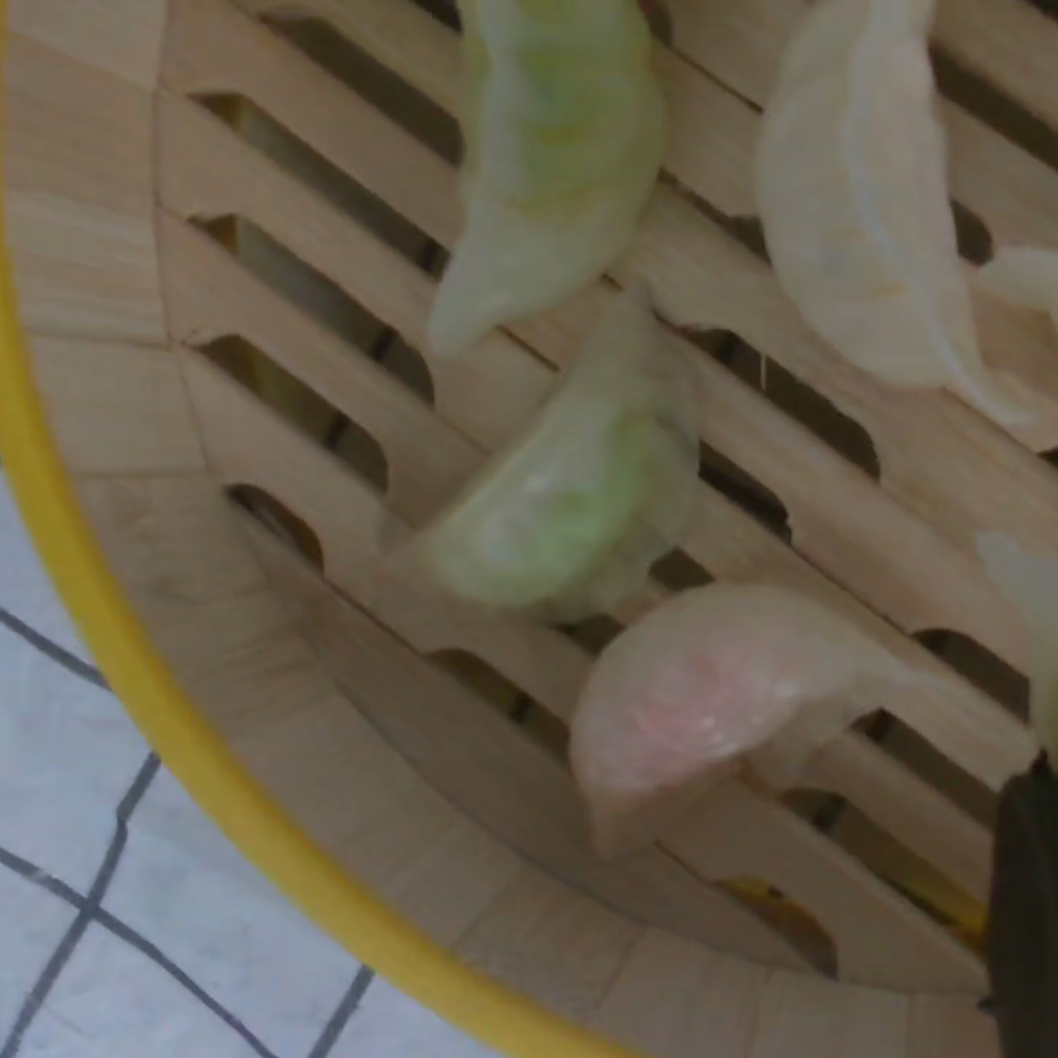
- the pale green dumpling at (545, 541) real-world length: 4.0 cm.
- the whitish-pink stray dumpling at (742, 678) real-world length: 4.1 cm.
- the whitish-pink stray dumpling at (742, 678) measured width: 2.9 cm.
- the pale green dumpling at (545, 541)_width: 2.5 cm.
